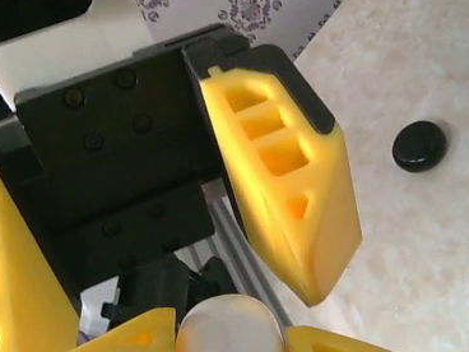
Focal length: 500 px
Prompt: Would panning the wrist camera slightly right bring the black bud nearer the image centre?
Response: Yes.

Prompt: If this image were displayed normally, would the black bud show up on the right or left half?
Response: Right.

